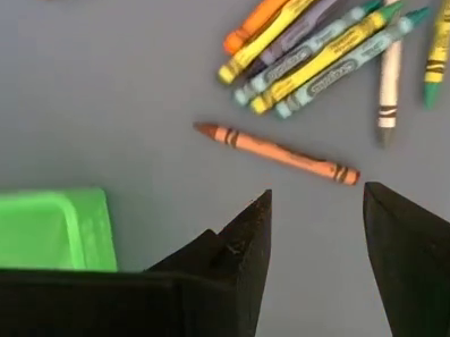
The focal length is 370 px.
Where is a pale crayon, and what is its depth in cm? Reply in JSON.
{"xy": [374, 47], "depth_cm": 18.0}
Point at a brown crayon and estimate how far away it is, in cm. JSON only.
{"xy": [338, 173], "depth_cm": 19.8}
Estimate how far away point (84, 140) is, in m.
0.196
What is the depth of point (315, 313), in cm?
21.5
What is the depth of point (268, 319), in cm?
21.4
